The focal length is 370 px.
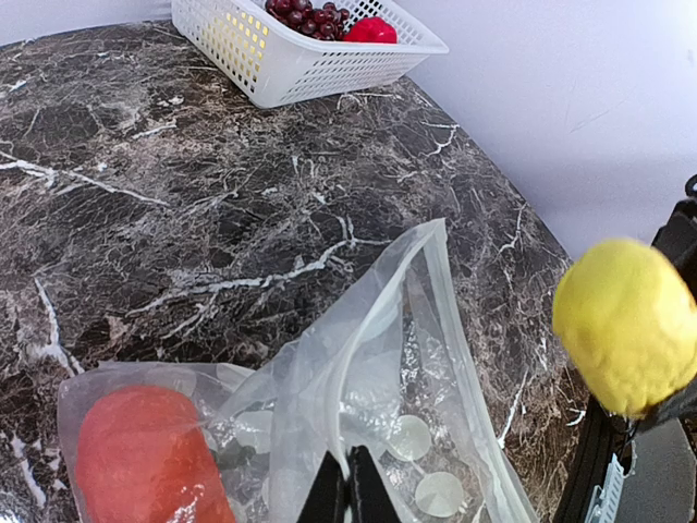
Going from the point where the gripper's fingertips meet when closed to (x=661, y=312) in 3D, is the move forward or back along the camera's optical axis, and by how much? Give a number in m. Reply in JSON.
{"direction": "back", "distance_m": 0.021}

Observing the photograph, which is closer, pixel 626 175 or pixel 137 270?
pixel 137 270

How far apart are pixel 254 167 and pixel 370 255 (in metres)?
0.12

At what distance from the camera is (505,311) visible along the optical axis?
1.219ft

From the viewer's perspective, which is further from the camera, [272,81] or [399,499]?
[272,81]

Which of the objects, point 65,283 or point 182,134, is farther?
point 182,134

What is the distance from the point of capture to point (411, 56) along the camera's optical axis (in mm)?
418

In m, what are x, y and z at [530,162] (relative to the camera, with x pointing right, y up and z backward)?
(0.346, 0.181, -0.598)

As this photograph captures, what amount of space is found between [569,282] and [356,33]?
449mm

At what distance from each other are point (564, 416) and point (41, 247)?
1.611 ft

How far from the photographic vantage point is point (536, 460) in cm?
28.3

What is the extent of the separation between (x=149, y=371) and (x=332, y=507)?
15.8cm

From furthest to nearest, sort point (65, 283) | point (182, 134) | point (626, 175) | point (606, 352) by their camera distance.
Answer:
point (626, 175) > point (182, 134) > point (65, 283) > point (606, 352)

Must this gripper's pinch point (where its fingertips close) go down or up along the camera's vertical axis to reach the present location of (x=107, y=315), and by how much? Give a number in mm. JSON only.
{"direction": "up", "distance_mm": 24}

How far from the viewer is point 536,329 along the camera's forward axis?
38.6 centimetres

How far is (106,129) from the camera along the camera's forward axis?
247mm

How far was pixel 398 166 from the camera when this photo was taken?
1.353 ft

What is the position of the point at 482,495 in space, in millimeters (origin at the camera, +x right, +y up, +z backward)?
(111, -179, -236)

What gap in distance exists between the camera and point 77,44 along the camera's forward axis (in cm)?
27.5

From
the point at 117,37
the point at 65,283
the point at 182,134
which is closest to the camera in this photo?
the point at 65,283

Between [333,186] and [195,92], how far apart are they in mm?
166

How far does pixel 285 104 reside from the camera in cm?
35.7

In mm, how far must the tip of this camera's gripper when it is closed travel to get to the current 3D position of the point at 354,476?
16

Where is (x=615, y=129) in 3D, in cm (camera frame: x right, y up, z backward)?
(46.1, 22.3, -47.6)

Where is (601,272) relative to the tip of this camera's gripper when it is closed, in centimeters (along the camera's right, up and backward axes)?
(6.9, 5.1, 0.8)

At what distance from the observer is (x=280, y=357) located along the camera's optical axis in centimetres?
22.5

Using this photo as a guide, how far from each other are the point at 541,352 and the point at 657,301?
34.2cm
